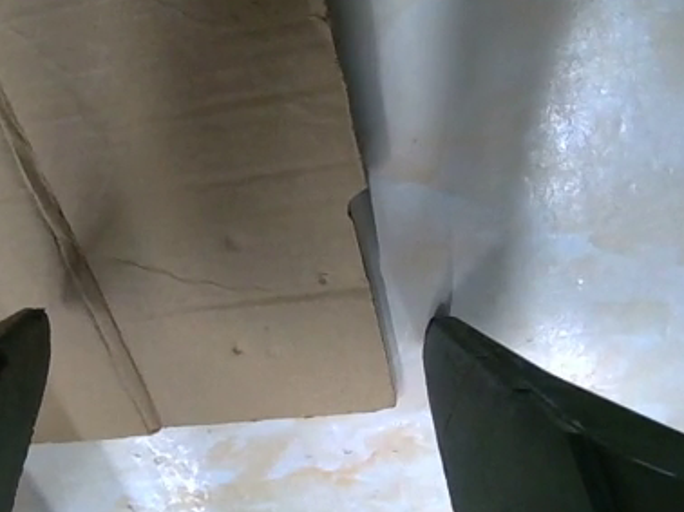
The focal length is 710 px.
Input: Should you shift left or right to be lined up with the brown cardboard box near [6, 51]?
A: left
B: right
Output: A: left
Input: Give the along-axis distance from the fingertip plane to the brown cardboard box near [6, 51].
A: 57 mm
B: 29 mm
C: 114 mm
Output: B: 29 mm
